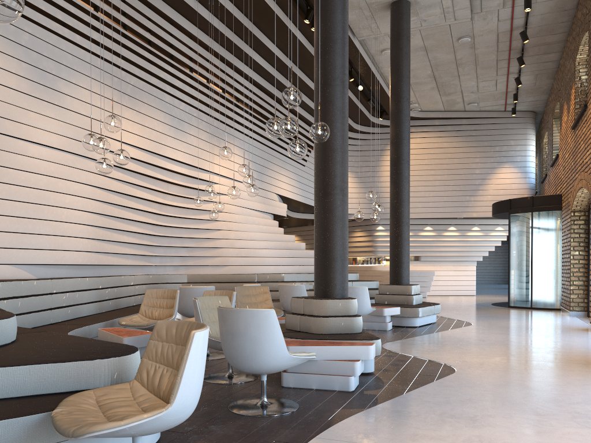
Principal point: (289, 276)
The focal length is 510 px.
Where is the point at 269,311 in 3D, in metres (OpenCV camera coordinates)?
(-0.14, 0.24, 3.48)

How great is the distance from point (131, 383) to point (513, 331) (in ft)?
23.4

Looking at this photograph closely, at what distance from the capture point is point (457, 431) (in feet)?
10.6

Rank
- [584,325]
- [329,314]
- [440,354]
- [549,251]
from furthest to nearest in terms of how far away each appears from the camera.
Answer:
1. [549,251]
2. [584,325]
3. [440,354]
4. [329,314]

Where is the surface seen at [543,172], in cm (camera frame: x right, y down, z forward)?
(845, -348, 1694)

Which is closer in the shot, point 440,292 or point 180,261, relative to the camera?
point 180,261

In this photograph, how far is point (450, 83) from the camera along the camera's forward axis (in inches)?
557

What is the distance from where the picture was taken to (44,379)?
2.64 metres

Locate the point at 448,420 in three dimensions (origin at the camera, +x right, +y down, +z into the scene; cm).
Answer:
(107, 98, 344)

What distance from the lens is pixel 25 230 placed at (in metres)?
5.90

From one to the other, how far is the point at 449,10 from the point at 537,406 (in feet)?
28.4

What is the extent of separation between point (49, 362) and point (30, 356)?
218 millimetres

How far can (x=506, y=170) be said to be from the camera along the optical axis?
16.7m

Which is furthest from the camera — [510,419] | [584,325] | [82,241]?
[584,325]

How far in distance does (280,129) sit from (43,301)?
11.4 feet

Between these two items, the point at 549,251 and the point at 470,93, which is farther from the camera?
the point at 470,93

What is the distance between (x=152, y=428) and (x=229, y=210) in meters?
8.51

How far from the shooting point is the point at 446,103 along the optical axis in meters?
15.8

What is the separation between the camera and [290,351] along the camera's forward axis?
4073 millimetres

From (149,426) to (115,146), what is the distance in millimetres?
6010

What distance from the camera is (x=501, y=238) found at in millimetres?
18135

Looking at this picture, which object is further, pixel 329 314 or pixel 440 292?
pixel 440 292

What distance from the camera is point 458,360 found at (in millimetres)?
5681
